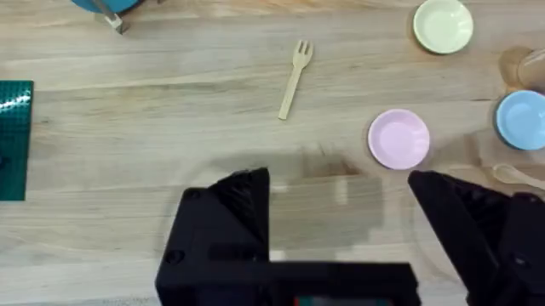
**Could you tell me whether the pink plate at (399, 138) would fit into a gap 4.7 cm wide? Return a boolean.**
false

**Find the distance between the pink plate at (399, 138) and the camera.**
0.405 m, roughly.

